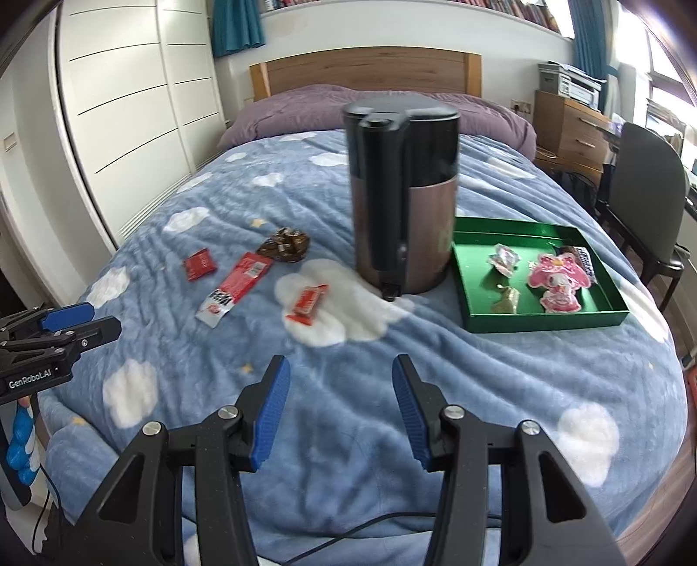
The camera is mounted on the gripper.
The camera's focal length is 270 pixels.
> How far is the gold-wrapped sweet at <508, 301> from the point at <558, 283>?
Approx. 0.099 m
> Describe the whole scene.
This is a bedroom with a bed covered in a blue blanket with white clouds, and black gripper jaws with blue pads in the foreground. Several small wrapped items, a tall black and brownish container and a green tray holding a pink figure sit on the bed. Around it are a white wardrobe, a grey chair, a wooden drawer unit and blue curtains.
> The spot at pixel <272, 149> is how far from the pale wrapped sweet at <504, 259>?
Approx. 0.945 m
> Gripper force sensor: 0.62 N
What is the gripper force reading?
The gripper force reading is 0.62 N.
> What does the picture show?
A robot gripper is over a bed with a blue cloud-patterned cover, on which there are wrapped items, a tall dark container with a handle and a green tray.
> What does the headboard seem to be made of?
The headboard seems to be made of wood.
